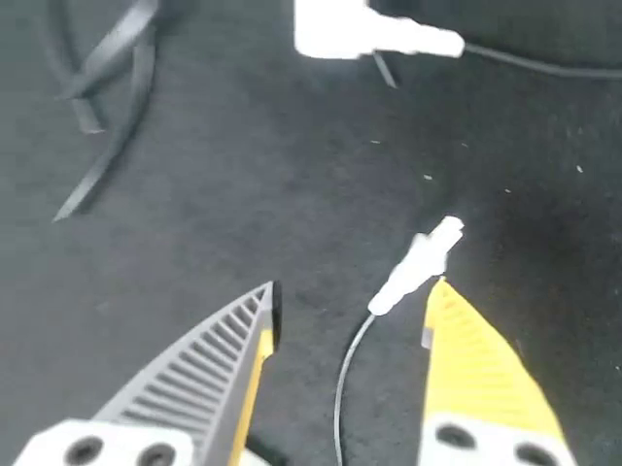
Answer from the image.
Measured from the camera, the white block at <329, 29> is 161 millimetres away.
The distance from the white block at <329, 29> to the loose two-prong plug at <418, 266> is 104 millimetres.
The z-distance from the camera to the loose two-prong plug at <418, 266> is 196 millimetres.
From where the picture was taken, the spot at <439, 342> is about 103 millimetres away.
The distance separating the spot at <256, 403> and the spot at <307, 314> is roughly 55 millimetres.
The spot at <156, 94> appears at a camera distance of 198 millimetres.
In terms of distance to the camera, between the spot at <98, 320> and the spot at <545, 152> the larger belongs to the spot at <98, 320>.
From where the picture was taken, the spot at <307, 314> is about 209 millimetres away.
